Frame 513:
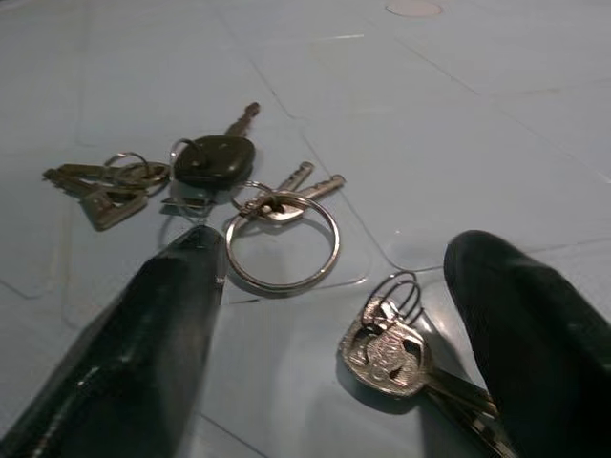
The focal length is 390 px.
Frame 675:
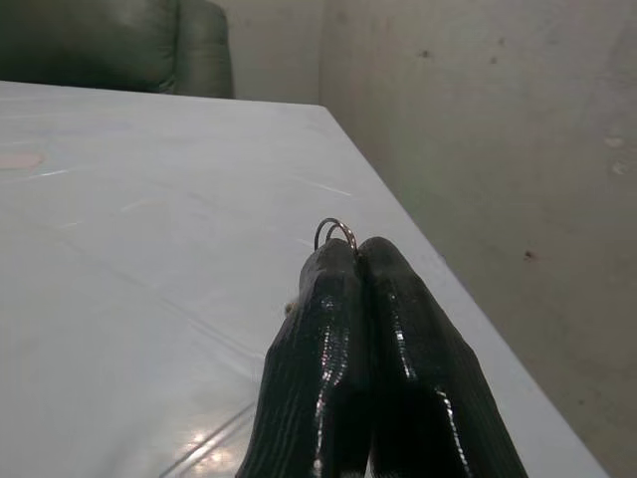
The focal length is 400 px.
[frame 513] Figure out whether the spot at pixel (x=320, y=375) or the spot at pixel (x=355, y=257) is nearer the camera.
spot at pixel (x=320, y=375)

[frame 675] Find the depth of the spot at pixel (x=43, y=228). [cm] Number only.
31.7

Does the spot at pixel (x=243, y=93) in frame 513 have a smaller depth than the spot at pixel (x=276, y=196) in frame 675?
Yes.

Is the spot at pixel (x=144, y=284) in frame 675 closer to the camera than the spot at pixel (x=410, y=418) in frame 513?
No.

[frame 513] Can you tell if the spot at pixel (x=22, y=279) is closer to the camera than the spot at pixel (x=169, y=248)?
No.

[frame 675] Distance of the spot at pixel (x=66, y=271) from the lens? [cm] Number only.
27.3

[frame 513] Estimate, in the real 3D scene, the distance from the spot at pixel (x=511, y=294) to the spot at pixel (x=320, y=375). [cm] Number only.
5.5

